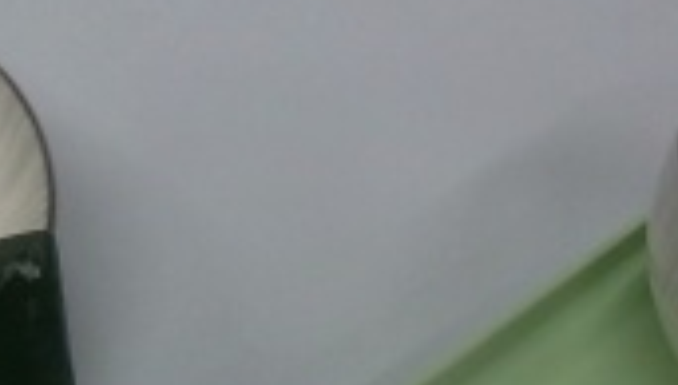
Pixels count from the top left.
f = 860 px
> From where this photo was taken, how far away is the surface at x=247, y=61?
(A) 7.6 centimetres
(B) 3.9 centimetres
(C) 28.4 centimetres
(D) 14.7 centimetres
C
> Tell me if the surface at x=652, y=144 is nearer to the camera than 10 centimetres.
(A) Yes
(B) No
B
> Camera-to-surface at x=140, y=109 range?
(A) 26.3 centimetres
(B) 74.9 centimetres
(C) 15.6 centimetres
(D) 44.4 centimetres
A
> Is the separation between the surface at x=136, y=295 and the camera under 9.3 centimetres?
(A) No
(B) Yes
A
